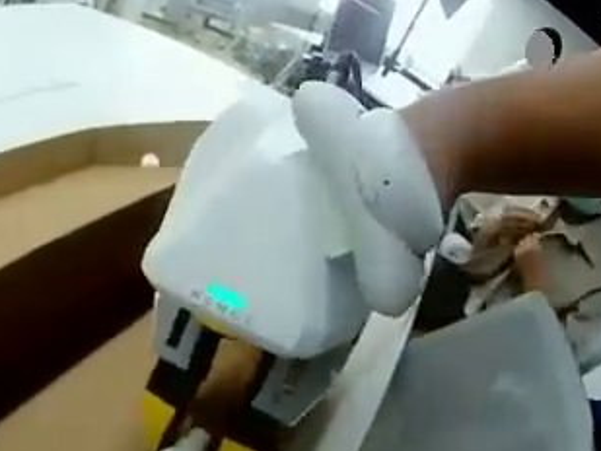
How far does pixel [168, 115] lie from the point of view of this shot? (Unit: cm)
Around 56.3 cm.
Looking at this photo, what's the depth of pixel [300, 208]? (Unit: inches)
Maybe 4.1 in.
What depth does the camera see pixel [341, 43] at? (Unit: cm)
That's 95.3 cm.
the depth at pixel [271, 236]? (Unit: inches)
Approximately 4.1 in.
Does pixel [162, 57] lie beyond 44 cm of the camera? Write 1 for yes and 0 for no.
1
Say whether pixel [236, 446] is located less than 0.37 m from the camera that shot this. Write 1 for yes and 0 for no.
1
